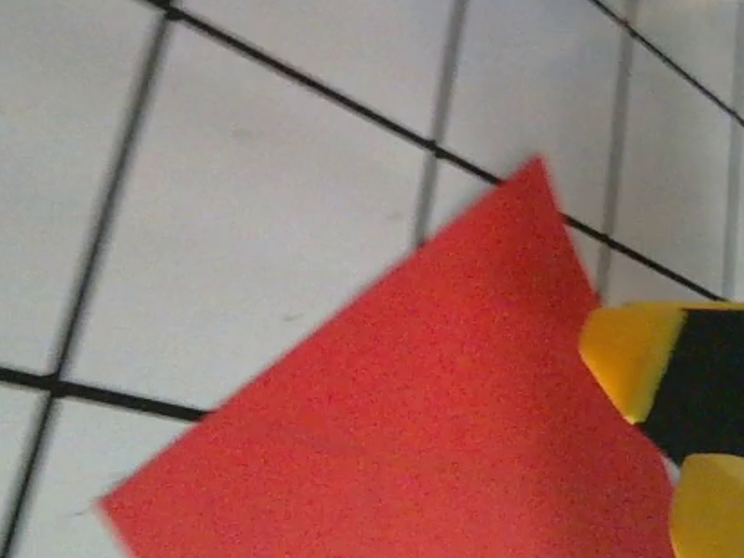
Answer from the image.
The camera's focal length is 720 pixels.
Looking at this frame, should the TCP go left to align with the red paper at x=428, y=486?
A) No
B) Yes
A
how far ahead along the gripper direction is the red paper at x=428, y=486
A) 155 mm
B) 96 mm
B
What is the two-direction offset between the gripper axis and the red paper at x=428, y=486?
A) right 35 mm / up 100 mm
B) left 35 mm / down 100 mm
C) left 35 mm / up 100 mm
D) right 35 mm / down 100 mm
D
